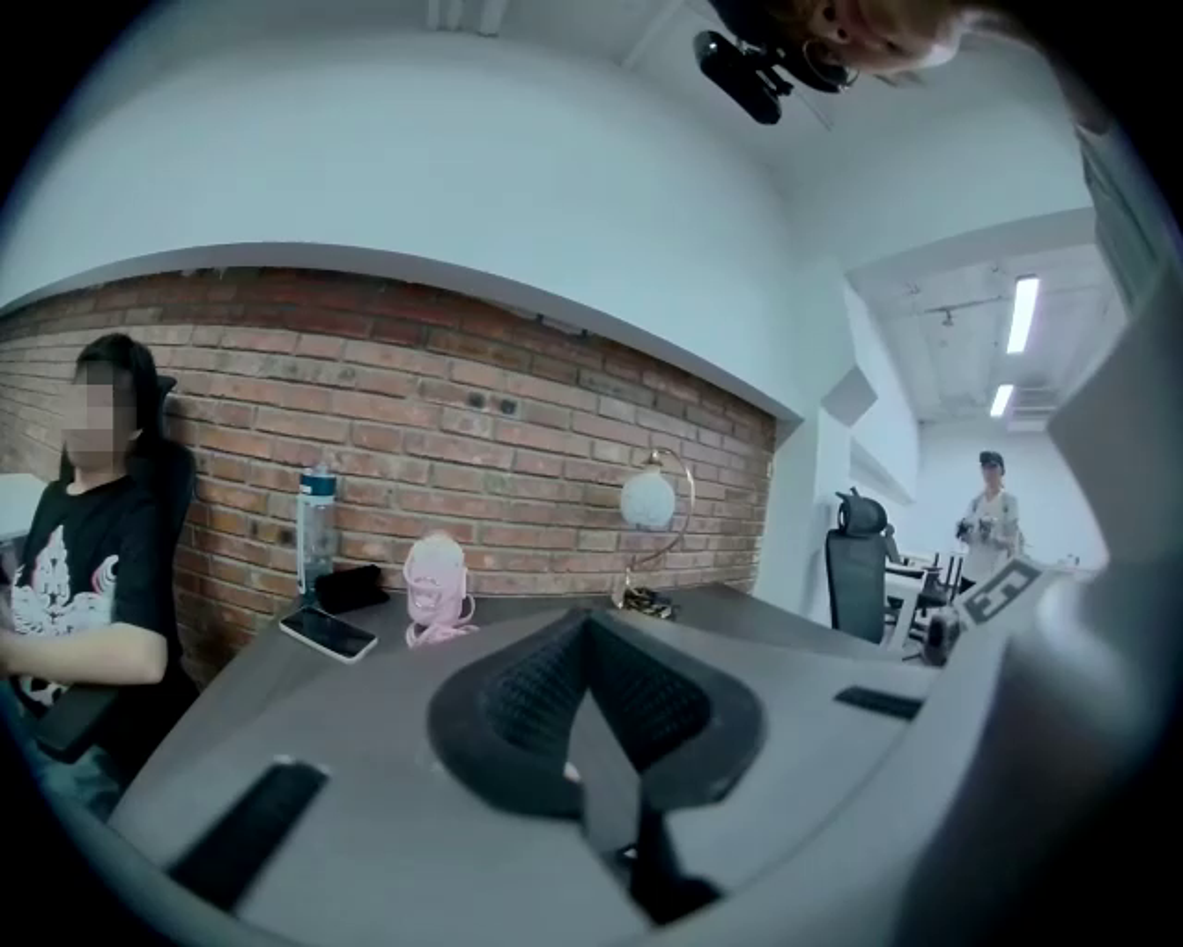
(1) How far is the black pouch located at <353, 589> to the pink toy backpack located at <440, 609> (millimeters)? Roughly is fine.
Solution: I get 206mm.
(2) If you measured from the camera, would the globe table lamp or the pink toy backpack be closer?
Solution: The pink toy backpack is closer to the camera.
